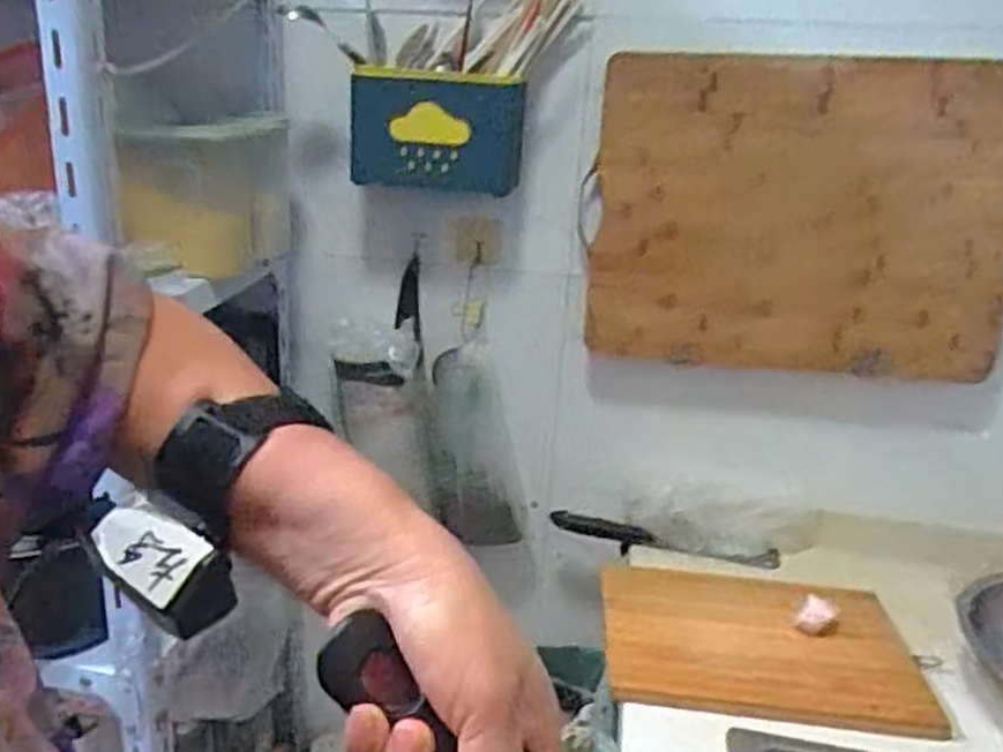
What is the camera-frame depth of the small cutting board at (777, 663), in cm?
92.6
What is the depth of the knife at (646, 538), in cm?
111.3
